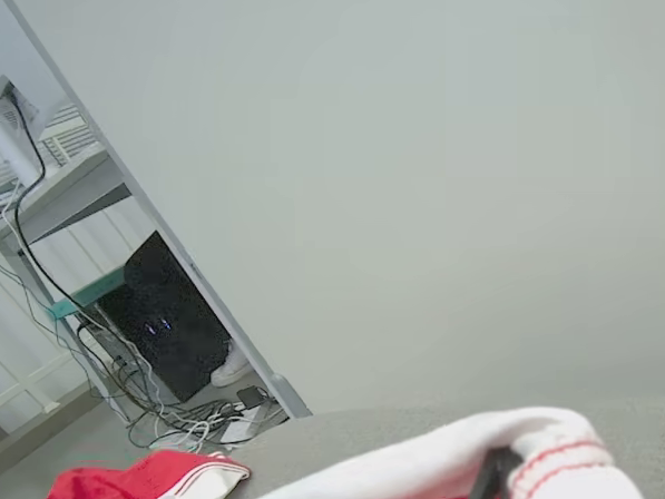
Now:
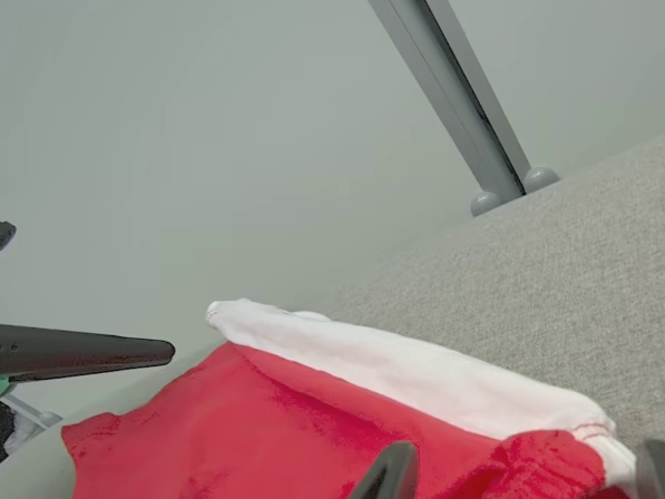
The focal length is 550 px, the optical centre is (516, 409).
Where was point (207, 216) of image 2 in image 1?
[487, 268]
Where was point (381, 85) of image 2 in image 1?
out of view
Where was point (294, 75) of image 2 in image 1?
[618, 182]
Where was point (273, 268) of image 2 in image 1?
[521, 325]
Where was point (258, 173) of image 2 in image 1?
[548, 248]
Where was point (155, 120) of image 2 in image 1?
[481, 185]
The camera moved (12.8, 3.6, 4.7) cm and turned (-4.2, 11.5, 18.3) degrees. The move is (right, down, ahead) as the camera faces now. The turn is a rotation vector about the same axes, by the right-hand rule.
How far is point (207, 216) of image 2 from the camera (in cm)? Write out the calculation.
In image 1: (487, 268)
Lens distortion: small
Without the rotation = (487, 268) rotated by (4.2, -11.5, -18.3) degrees = (321, 254)
Shift in x = 321 - 207 = 114 px
Pixels from centre = 321 - 516 = -195 px
Depth = (focal length * move right - pixels from centre * move ahead) / shift = (550 * 12.8 - (-195) * 4.7) / 114 = (7040 - (-916.5)) / 114 = 7956.5 / 114 = 69.8 cm
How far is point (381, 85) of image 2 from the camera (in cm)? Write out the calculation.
In image 1: out of view, so can't triangulate
Depth by eye ≈ 56.2 cm
